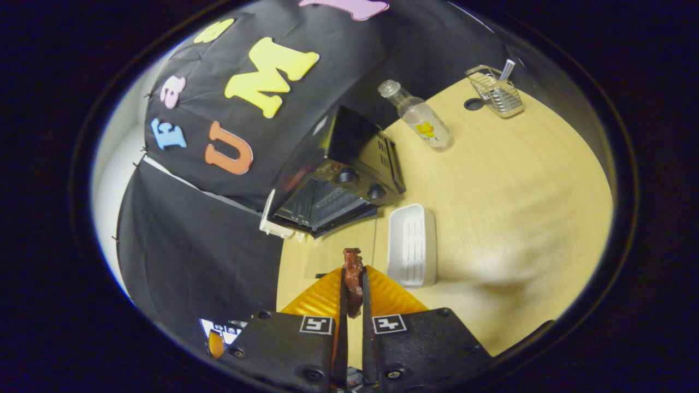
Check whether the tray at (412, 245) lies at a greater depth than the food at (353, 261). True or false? true
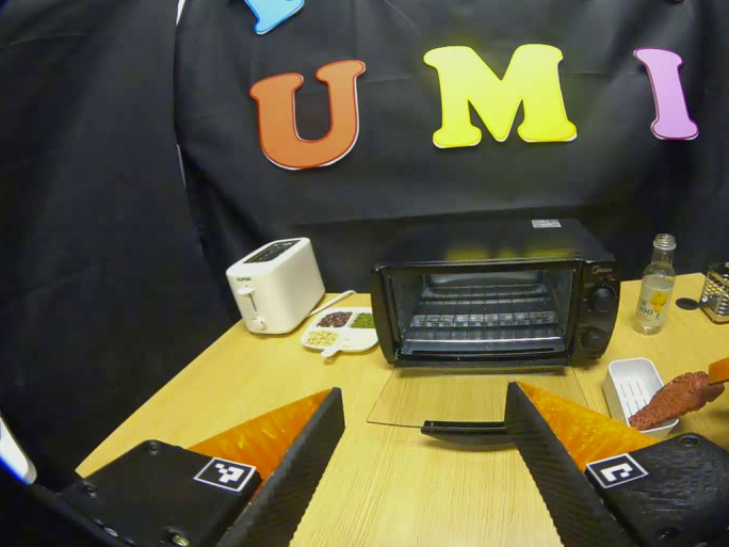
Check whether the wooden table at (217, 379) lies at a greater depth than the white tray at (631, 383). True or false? true
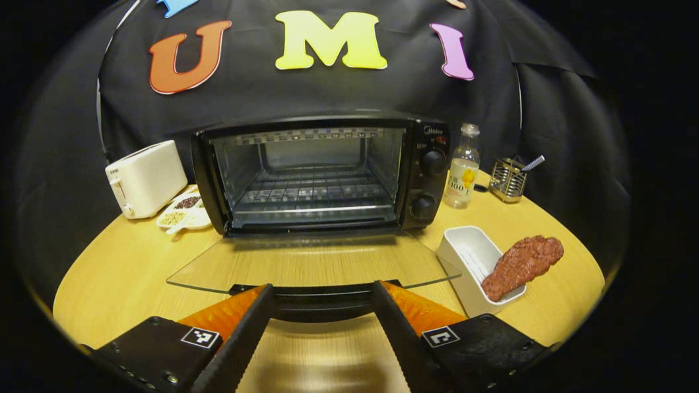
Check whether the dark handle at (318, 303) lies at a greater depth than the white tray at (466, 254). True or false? false
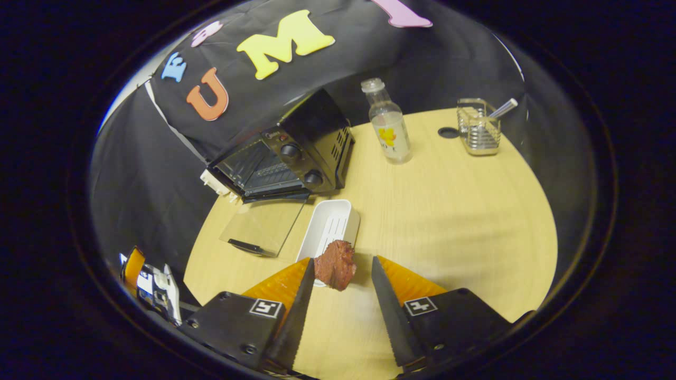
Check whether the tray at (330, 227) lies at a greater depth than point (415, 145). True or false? false
